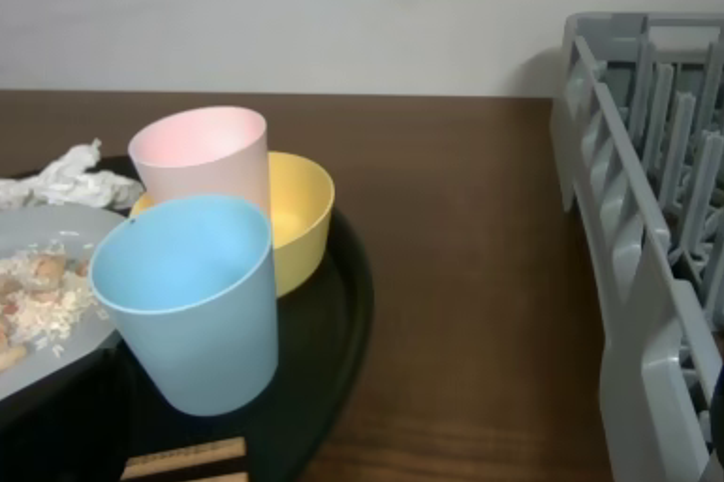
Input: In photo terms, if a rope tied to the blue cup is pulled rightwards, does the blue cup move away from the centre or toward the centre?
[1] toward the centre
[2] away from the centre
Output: [1]
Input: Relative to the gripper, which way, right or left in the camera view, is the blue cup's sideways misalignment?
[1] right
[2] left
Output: [2]
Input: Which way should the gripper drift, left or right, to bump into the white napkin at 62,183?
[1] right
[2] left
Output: [2]
